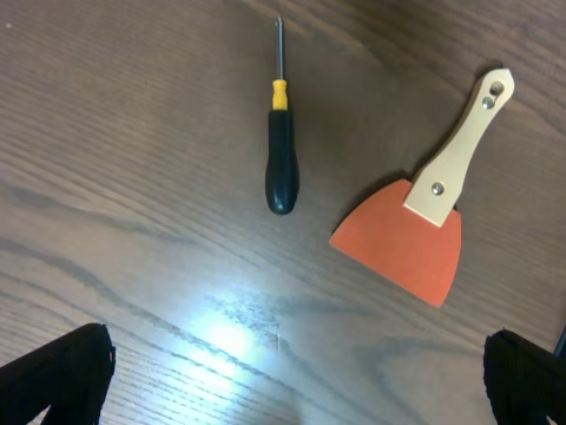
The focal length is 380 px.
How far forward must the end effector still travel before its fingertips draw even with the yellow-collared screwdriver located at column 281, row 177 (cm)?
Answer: About 18.9 centimeters along the axis.
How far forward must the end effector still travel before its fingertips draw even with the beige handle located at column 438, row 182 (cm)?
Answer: About 19.5 centimeters along the axis.
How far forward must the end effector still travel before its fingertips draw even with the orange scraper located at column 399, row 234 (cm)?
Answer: About 17.9 centimeters along the axis.
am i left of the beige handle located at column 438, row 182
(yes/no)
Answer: yes
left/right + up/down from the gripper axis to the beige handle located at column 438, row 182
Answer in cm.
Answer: Move the gripper 10.2 centimeters to the right and 3.3 centimeters down.
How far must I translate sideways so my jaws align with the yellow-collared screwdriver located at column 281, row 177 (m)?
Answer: Should be 0.014 meters to the left.
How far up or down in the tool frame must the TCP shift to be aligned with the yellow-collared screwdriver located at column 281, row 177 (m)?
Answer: Move 0.027 meters down.
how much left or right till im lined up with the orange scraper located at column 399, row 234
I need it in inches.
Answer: 2.9 inches to the right or so.
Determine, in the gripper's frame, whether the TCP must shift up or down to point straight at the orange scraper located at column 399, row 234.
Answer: Move the gripper down.
